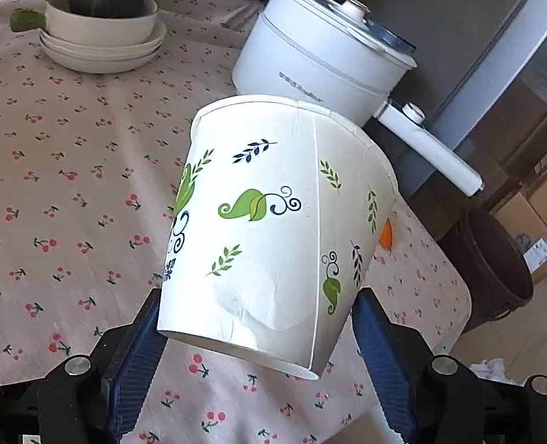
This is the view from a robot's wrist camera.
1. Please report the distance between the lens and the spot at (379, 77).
I'd estimate 41.7 centimeters.
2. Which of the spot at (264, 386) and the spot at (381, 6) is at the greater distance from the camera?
It's the spot at (381, 6).
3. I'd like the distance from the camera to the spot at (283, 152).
The spot at (283, 152) sits about 9.9 centimeters away.
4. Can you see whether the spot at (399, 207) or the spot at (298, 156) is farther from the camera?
That would be the spot at (399, 207).
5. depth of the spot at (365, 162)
Around 10.9 centimeters.
